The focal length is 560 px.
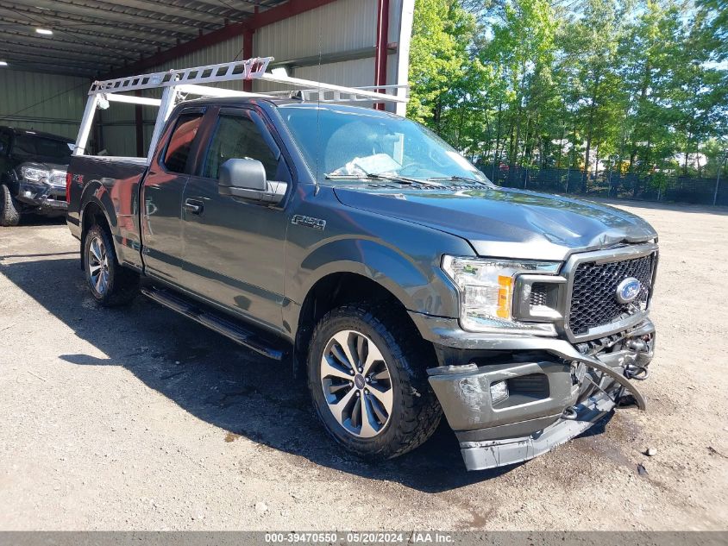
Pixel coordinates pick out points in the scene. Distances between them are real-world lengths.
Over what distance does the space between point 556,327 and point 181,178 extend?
3.08 m

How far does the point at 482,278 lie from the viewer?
2633 mm

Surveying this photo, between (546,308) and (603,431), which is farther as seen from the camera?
(603,431)

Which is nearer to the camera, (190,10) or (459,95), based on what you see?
(190,10)

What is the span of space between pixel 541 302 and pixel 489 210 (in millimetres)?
547

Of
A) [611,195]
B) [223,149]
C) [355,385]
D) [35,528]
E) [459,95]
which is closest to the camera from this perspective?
[35,528]

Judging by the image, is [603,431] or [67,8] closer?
[603,431]

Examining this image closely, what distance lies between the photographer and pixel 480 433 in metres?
2.68

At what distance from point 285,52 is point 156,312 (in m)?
10.6

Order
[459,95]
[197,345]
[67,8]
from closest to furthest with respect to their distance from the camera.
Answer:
[197,345]
[67,8]
[459,95]

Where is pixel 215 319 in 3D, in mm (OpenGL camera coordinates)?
(-1097, -344, -4163)

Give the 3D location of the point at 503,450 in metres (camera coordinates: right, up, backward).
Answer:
(0.67, -0.85, -2.71)

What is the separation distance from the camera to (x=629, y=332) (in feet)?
10.4

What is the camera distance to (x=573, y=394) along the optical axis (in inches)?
110

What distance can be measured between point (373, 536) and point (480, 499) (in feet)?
2.09

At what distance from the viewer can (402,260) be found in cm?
281

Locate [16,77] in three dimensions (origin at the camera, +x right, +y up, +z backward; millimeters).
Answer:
(-15884, 8957, -25832)

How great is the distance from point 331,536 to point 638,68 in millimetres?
38149

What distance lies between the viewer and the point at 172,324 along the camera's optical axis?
5530 millimetres

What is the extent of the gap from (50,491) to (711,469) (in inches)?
141

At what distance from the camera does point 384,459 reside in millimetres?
3055

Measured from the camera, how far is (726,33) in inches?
1145

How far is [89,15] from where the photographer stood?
15.9 metres
